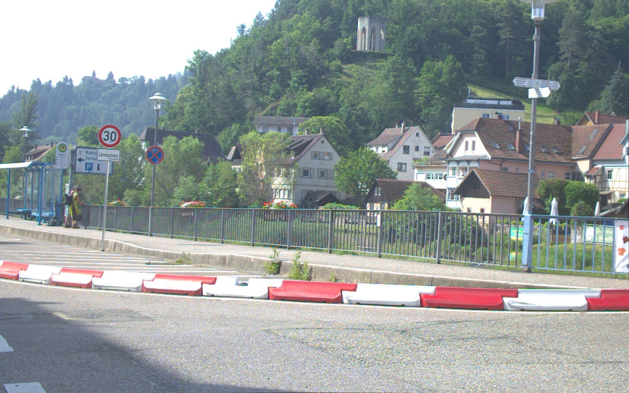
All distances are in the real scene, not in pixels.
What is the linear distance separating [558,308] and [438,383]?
19.2 feet

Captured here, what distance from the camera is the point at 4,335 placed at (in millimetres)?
10489

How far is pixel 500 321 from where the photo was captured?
12.3 metres

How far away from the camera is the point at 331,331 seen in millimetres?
11178

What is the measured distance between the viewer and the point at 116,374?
27.5 ft

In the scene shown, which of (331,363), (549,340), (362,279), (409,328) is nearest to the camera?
(331,363)

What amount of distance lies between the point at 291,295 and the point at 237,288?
2.70ft

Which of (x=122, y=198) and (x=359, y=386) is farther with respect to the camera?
(x=122, y=198)

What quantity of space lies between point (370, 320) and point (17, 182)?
4211cm

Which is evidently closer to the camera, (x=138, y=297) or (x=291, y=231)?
(x=138, y=297)

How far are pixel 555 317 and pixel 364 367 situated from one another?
15.5 feet

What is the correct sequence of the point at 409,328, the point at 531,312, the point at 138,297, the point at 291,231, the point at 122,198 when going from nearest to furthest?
the point at 409,328 → the point at 531,312 → the point at 138,297 → the point at 291,231 → the point at 122,198

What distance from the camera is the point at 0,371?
847 centimetres

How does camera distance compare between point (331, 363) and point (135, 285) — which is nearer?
point (331, 363)

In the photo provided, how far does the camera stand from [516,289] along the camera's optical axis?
1503 cm

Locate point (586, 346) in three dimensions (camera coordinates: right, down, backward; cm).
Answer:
(251, 141, -1030)

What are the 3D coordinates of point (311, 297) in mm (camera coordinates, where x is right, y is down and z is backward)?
(-14, 1330, -14301)

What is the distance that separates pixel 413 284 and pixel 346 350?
6.33 m

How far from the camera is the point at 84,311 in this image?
12.7 metres

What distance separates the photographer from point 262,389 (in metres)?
7.90

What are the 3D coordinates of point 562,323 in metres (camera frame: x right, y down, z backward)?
(2.73, 1.41, -12.23)

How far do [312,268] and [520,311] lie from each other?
4.95 m

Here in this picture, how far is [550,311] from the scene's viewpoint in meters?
13.6
